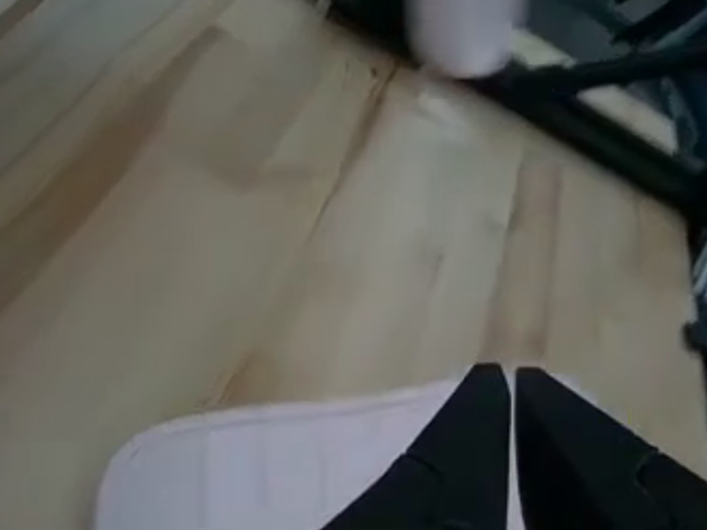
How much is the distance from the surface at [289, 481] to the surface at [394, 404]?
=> Roughly 6.2 cm.
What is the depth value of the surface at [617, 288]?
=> Roughly 57.3 cm.
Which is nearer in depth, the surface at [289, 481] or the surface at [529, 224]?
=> The surface at [289, 481].
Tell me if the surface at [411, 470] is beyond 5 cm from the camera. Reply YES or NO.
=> YES.
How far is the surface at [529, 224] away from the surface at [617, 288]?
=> Roughly 9.5 cm.
